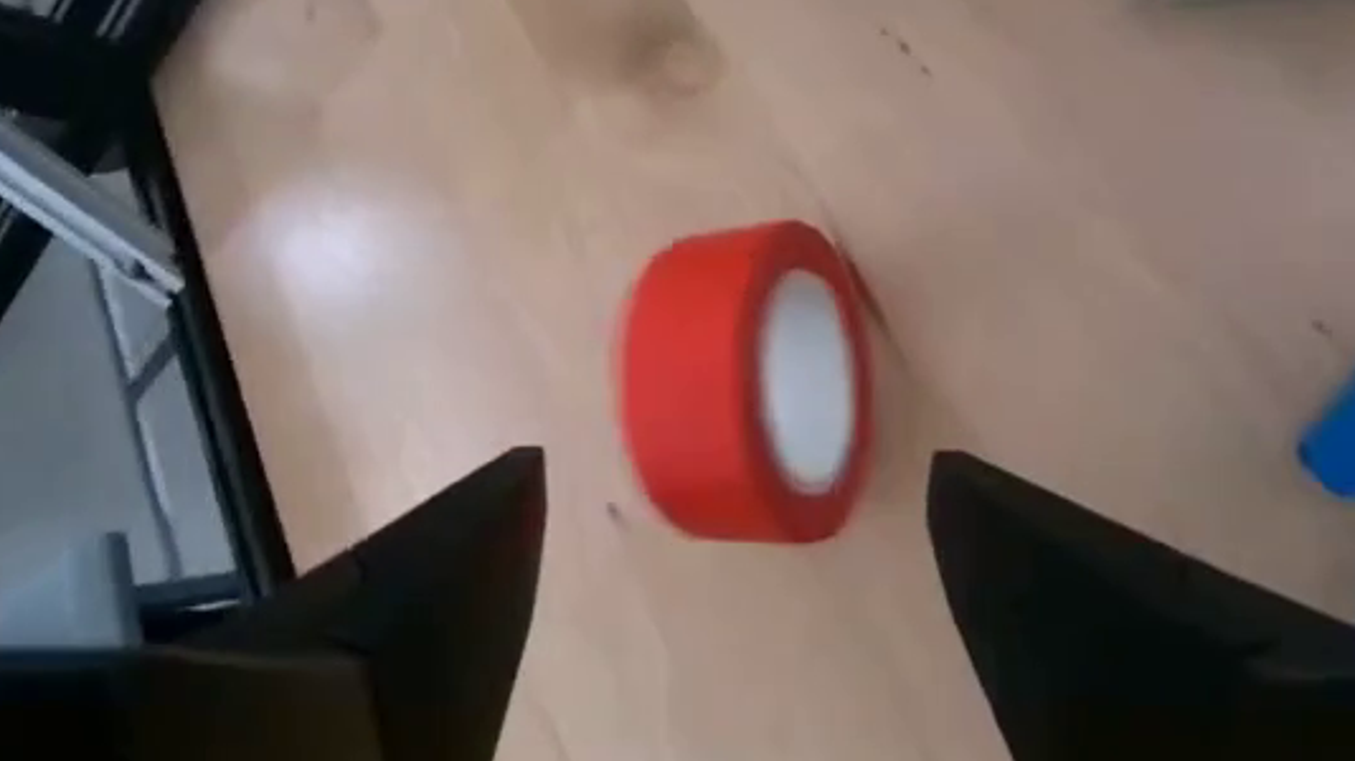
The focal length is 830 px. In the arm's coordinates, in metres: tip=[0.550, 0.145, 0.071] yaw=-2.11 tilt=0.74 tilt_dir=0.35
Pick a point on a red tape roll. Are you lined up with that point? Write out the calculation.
Red tape roll: pixel (742, 338)
Spot straight below the gripper: (932, 462)
Gap right in the image ≈ -0.010 m
Gap up in the image ≈ 0.022 m
Image right, in the arm's axes = (cos(yaw), sin(yaw)) = (cos(-2.11), sin(-2.11)) = (-0.513, -0.858)
Image up, in the arm's axes = (-sin(yaw), cos(yaw)) = (0.858, -0.513)
Move = gap right × image right + gap up × image up = -0.010 × (-0.513, -0.858) + 0.022 × (0.858, -0.513) = (0.024, -0.003) m
Target = tip + move = (0.550, 0.145) + (0.024, -0.003) = (0.574, 0.142) m
Length of the move = √(0.024² + (-0.003)²) = 0.024 m
Lined up (within 0.02 m)? 0.024 ≥ 0.02, so no
